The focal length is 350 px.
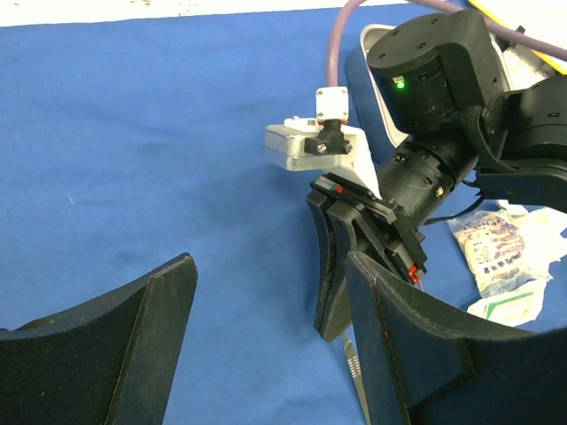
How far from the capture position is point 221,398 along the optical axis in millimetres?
277

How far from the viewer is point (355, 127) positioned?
0.397 m

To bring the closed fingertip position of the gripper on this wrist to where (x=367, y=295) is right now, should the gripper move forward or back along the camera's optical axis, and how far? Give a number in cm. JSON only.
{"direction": "back", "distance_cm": 3.7}

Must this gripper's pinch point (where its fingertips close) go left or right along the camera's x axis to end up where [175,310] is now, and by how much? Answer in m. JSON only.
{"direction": "left", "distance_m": 0.031}

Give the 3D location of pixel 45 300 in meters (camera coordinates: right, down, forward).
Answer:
(-0.173, 0.060, 0.247)

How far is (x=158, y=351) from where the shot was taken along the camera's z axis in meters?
0.103

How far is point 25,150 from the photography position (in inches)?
10.36

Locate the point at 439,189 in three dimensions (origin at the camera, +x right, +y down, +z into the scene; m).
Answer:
(0.115, -0.021, 0.260)

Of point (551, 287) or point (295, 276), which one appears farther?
point (551, 287)

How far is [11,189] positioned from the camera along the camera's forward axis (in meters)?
0.254

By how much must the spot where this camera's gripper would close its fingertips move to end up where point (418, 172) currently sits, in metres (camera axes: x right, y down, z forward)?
(0.105, -0.052, 0.108)

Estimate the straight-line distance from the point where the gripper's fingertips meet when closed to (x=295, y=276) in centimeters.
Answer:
18.1

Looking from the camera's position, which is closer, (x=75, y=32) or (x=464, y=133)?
(x=464, y=133)

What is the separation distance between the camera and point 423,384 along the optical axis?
0.224 feet

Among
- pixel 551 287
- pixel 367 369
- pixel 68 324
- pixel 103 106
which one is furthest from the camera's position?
pixel 551 287

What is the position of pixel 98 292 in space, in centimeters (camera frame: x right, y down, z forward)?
(-14.2, 5.7, 26.1)

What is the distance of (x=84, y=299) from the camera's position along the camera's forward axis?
25.6 centimetres

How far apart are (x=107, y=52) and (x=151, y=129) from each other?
0.079 metres

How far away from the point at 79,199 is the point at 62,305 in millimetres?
81

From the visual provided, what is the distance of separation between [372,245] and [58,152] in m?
0.254

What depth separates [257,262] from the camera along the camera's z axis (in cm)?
31.5

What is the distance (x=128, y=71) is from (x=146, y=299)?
11.12 inches

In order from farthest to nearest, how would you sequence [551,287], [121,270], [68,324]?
[551,287] > [121,270] > [68,324]

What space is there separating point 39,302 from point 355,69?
0.371 m

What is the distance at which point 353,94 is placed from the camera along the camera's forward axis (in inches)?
15.80

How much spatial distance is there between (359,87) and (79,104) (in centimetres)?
27.8
